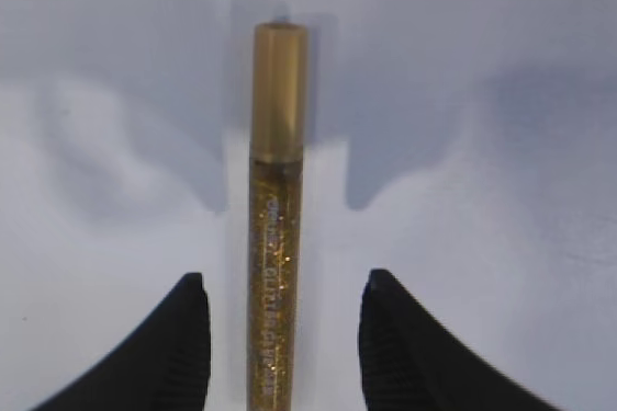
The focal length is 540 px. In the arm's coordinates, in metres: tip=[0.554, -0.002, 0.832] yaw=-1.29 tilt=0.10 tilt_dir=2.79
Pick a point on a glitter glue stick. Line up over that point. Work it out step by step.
Glitter glue stick: at (276, 228)
Going straight down, the gripper lands at: (286, 225)
Error right in the picture: about -0.002 m
Error up in the picture: about -0.001 m
Picture right, in the arm's axes = (cos(yaw), sin(yaw)) = (cos(-1.29), sin(-1.29)) = (0.277, -0.961)
Picture up, in the arm's axes = (-sin(yaw), cos(yaw)) = (0.961, 0.277)
Move = error right * picture right + error up * picture up = -0.002 * (0.277, -0.961) + (-0.001) * (0.961, 0.277) = (-0.002, 0.002) m
New position = tip + move = (0.554, -0.002) + (-0.002, 0.002) = (0.552, 0.000) m
Length of the move = sqrt((-0.002)^2 + 0.002^2) = 0.003 m
Lined up to begin with (within 0.02 m)? 0.003 < 0.02, so yes
